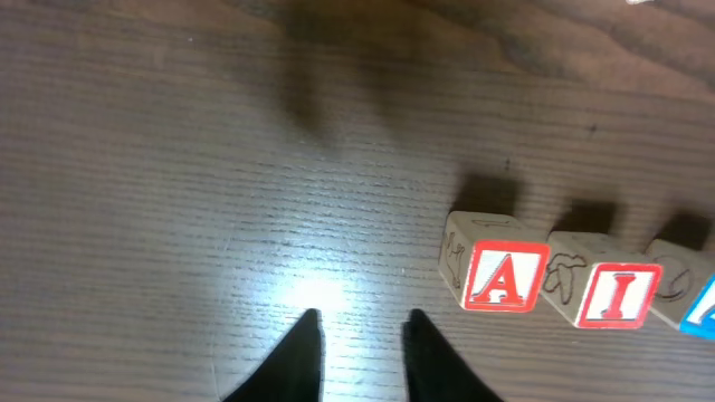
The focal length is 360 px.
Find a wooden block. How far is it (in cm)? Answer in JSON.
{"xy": [684, 302], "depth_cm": 14.9}
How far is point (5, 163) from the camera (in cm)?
13.1
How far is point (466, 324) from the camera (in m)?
0.176
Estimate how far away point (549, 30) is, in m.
0.135
